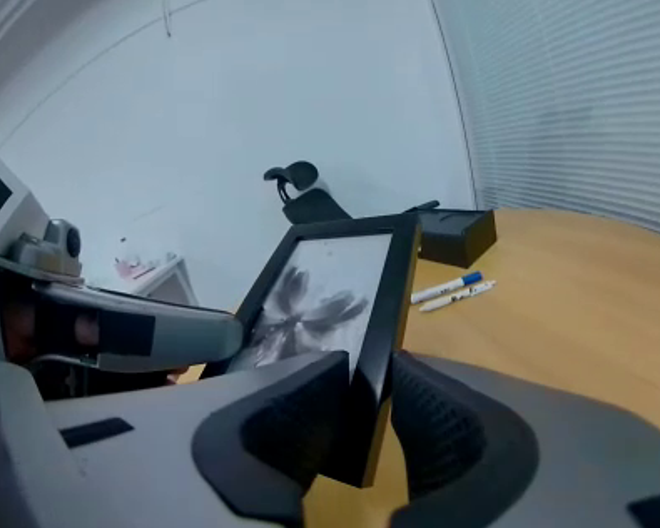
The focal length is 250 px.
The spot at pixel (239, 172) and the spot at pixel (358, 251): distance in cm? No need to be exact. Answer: 145 centimeters or so.
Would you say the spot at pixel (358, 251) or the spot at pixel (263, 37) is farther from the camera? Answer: I think the spot at pixel (263, 37).
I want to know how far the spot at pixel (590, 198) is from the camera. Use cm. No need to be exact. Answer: Approximately 48 centimeters.
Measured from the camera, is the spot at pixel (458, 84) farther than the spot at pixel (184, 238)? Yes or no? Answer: No
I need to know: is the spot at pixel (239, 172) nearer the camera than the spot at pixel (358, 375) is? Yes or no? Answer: No
